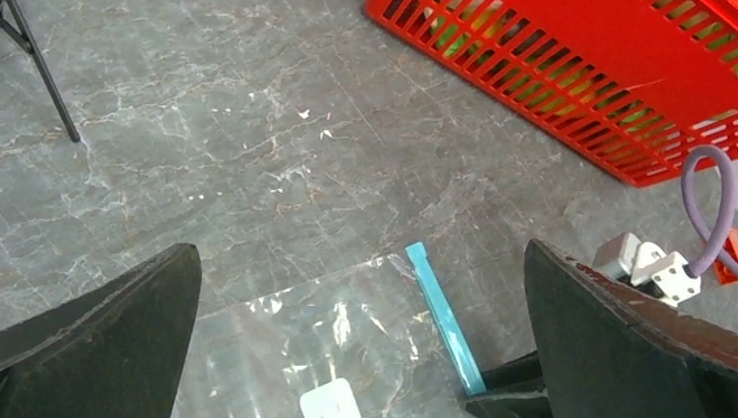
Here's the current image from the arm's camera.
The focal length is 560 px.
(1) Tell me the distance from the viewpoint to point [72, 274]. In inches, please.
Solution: 13.5 inches.
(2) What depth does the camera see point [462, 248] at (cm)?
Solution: 49.9 centimetres.
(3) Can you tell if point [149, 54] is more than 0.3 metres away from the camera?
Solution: Yes.
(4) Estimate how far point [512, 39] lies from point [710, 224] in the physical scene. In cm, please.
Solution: 40.9 centimetres.
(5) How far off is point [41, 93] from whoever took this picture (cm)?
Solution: 37.1 centimetres.
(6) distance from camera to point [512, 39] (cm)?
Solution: 50.5 centimetres.
